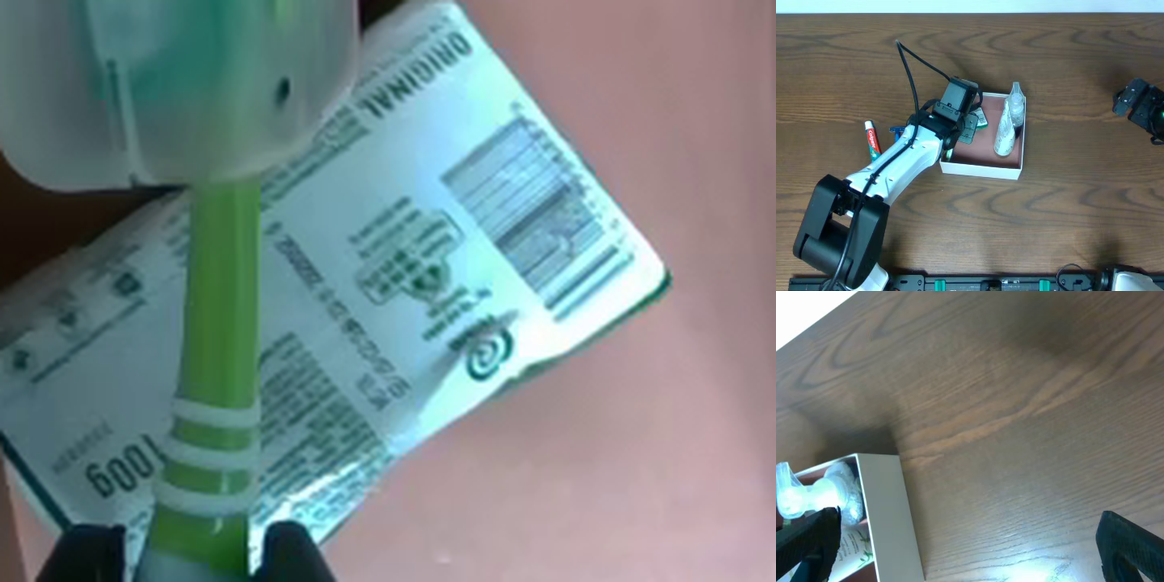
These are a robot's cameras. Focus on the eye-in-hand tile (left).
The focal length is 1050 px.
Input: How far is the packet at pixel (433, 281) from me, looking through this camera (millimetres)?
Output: Estimated at 138 mm.
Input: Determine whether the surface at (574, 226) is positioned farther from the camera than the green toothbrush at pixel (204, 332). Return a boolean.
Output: True
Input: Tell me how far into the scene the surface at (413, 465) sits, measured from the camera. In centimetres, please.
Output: Approximately 17.1 cm.
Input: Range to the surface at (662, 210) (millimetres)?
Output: 178 mm.
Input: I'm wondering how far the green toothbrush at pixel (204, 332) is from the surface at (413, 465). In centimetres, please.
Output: About 8.3 cm, straight-line.
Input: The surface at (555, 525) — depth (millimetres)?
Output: Roughly 175 mm.
